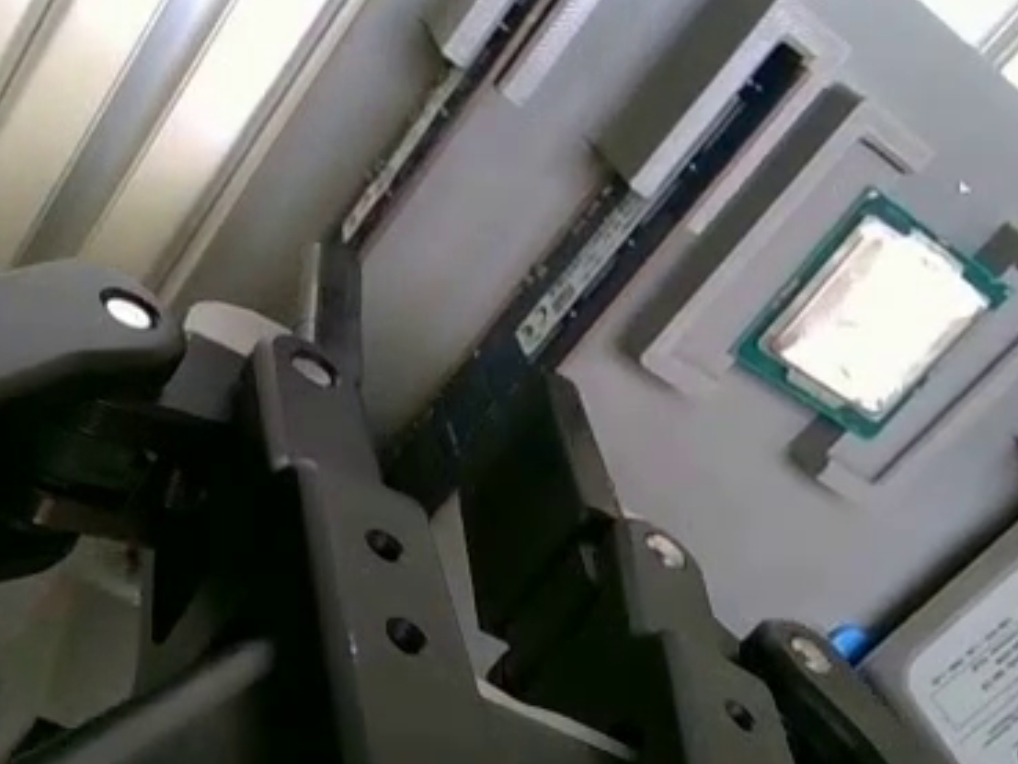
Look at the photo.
Measure the width of the processor chip at pixel [886, 299] from the image.
0.036 metres
From the camera, how far is the processor chip at pixel [886, 299]?
0.193 metres
